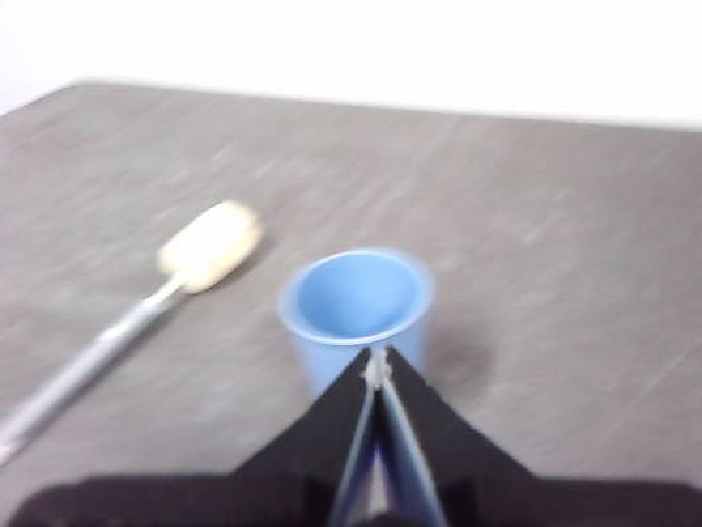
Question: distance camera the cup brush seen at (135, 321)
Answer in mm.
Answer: 482 millimeters from the camera.

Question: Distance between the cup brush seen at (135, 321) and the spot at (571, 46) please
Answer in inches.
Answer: ~21.7 inches

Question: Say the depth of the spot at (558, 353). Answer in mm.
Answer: It's about 421 millimeters away.

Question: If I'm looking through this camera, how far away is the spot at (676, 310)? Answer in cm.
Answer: I'd estimate 44.1 centimeters.

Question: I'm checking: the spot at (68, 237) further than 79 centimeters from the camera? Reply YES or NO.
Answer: NO

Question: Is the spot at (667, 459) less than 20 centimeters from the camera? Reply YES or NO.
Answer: NO

